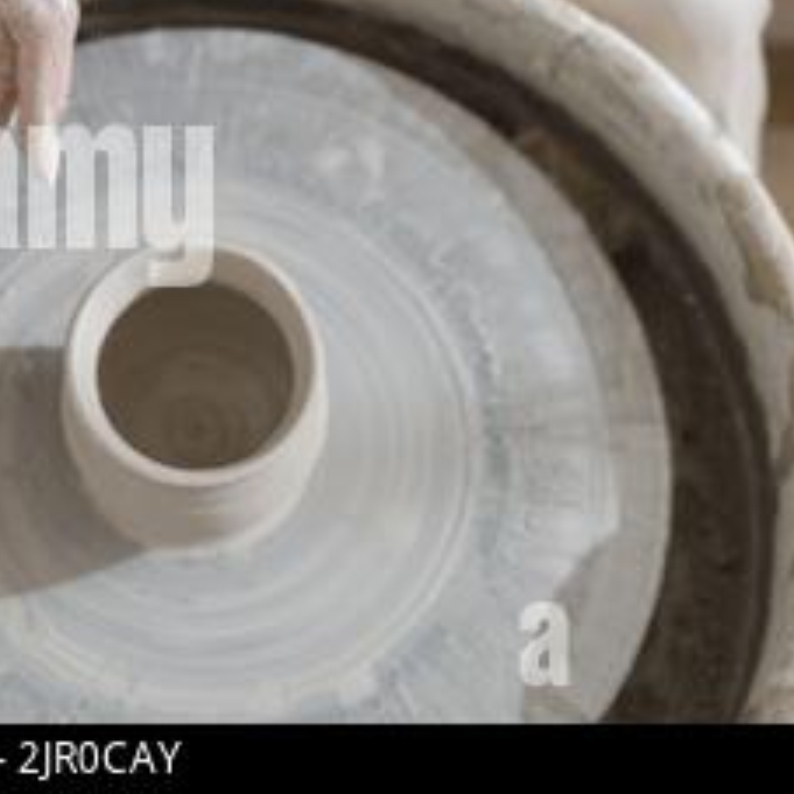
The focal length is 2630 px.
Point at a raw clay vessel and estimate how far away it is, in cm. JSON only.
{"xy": [194, 400], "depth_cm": 93.0}
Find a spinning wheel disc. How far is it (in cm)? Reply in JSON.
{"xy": [390, 505], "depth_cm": 92.2}
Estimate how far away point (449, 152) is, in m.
0.980
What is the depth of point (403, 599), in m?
0.913
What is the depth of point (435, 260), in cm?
95.8
